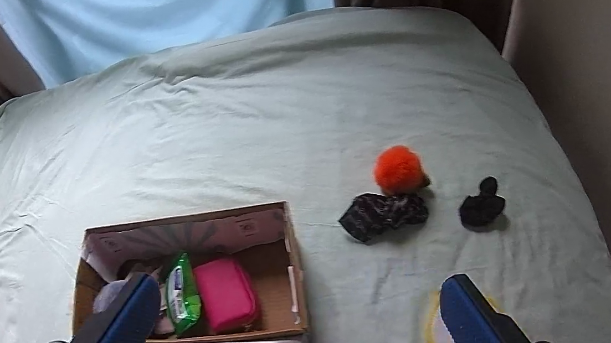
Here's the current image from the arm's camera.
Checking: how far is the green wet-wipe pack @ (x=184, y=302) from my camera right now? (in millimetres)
Somewhere near 423 millimetres.
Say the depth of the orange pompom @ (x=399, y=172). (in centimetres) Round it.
Approximately 47 centimetres.
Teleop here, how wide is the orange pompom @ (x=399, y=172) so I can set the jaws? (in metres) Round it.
0.07 metres, roughly.
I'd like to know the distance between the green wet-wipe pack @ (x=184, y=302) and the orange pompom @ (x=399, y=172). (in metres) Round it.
Straight line: 0.35 metres.
